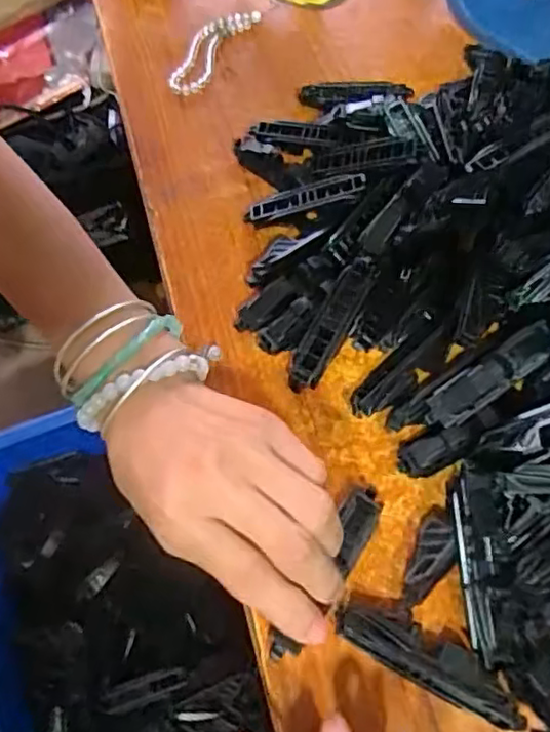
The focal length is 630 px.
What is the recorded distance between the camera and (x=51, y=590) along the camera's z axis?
2.158ft

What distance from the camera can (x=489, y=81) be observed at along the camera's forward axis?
404 millimetres

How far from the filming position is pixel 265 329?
36.1 cm

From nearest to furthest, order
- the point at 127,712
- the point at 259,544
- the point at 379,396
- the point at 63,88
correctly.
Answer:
the point at 259,544, the point at 379,396, the point at 127,712, the point at 63,88

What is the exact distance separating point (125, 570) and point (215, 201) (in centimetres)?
42.0

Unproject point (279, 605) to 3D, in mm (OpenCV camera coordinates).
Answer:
(2, 88, 270)

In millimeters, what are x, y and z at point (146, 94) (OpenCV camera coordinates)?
(-96, -203, 441)

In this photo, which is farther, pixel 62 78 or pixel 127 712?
pixel 62 78

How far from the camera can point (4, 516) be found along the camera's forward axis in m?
0.663

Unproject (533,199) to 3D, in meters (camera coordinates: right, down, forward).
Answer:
(0.143, -0.094, 0.340)

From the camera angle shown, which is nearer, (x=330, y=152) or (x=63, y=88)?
(x=330, y=152)

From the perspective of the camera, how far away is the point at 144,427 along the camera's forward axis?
28.9 cm

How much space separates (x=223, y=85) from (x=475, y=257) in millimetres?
237

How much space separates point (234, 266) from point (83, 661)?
0.446m

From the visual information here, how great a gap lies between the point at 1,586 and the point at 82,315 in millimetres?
438

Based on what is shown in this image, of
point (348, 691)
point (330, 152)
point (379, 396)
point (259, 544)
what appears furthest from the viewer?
point (330, 152)

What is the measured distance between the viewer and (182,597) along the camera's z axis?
0.680 m

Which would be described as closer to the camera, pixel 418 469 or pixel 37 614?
pixel 418 469

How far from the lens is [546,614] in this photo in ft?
1.004

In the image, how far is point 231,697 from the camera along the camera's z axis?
0.655 metres

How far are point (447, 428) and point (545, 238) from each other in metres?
0.117

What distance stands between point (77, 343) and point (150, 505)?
0.089 metres

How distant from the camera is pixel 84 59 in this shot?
0.758 metres
